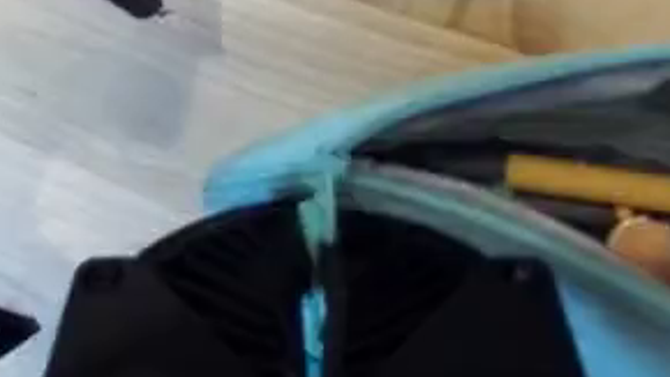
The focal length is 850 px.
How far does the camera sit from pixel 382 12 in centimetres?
29.3

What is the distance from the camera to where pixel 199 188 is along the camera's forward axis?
0.29m

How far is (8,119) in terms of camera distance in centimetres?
31.4

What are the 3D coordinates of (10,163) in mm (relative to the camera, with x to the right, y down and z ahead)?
(-121, -10, 311)

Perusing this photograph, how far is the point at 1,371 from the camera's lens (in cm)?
29.9

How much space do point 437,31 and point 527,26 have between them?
30mm

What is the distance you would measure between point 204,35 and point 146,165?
5.1 cm

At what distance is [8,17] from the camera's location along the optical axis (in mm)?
322

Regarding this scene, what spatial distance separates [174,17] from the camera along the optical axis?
308 mm

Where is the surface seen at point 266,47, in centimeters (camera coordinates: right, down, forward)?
(-2.5, -5.0, 29.9)

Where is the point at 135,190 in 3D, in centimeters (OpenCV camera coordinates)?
(-7.2, 0.1, 30.0)

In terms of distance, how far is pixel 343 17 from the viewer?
0.970 ft

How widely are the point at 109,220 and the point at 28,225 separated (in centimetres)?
3.2

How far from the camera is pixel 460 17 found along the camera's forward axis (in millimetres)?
288

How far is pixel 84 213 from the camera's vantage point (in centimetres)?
30.2
